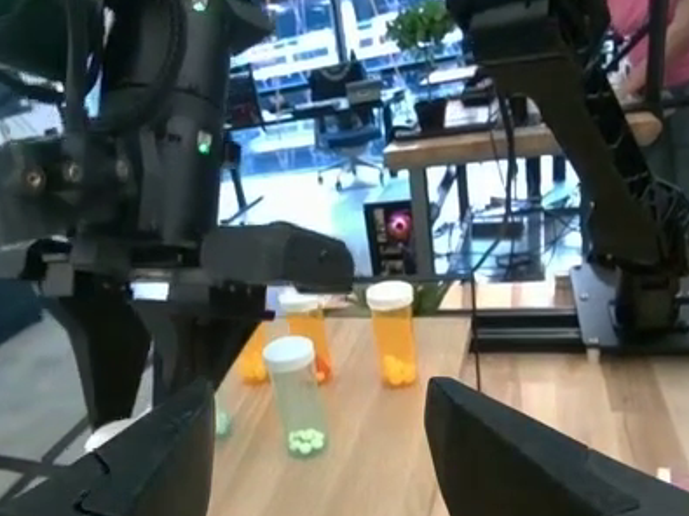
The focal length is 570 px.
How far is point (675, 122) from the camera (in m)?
1.610
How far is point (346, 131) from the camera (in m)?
4.490
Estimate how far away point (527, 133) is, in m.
1.684
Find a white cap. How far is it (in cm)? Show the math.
Pixel: (290, 353)
Edge pixels: (264, 354), (314, 354)
Size in pixels = 314 - 264 = 50 px
Real size: about 2.6 cm
Distance from the camera = focal length * real size / size in pixels = 570 * 2.6 / 50 = 29.6 cm
